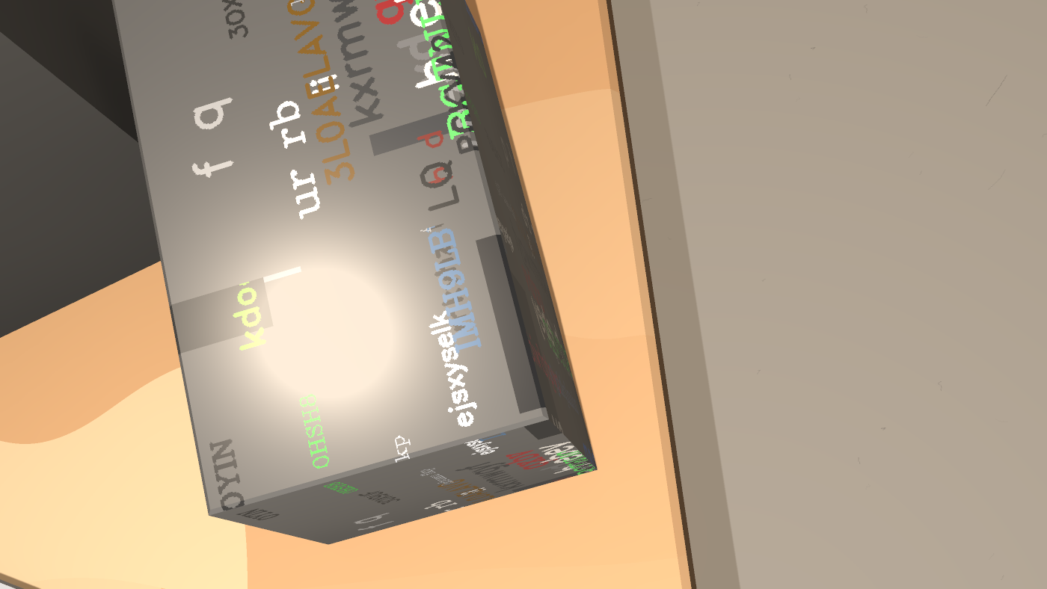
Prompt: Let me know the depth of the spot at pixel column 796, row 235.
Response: 1279 mm

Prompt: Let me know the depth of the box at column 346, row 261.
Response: 266 mm

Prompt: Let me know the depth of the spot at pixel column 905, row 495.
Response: 1209 mm

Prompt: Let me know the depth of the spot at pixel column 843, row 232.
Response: 1273 mm

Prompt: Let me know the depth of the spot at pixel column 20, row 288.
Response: 336 mm

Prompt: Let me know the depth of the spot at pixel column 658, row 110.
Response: 1330 mm

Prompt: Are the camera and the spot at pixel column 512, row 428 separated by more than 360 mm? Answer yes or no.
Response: no

